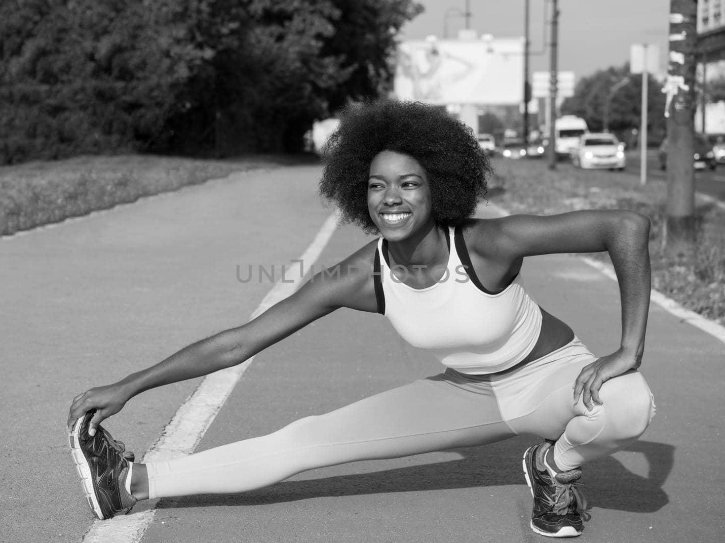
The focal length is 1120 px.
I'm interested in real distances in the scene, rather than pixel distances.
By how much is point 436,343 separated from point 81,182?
17.3 m

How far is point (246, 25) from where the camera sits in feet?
125

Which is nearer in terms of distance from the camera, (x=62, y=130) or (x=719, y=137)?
(x=62, y=130)

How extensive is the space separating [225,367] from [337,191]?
0.92 m

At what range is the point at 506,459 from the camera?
505 centimetres

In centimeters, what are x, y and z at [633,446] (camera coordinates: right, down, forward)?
(127, 82, 526)

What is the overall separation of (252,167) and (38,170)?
6.69 m

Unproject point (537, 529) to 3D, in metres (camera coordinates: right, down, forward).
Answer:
(0.64, 0.94, 4.07)

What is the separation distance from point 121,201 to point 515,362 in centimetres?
1492

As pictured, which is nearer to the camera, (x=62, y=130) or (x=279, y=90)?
(x=62, y=130)

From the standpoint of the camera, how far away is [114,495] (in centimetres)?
405

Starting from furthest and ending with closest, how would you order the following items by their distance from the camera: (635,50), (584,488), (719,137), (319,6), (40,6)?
1. (719,137)
2. (319,6)
3. (40,6)
4. (635,50)
5. (584,488)

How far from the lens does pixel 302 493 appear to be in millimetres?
4513

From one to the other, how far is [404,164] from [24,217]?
11.5 m

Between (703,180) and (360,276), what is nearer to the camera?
(360,276)

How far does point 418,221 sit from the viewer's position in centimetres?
408

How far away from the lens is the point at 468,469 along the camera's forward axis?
16.1 ft

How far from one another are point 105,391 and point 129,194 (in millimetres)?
15579

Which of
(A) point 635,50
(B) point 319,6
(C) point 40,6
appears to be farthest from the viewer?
(B) point 319,6

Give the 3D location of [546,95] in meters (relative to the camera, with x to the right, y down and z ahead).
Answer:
(12.56, -12.01, 76.19)

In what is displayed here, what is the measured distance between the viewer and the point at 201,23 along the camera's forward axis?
3220 cm

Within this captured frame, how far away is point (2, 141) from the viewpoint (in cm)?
3031

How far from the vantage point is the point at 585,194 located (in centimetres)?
2175
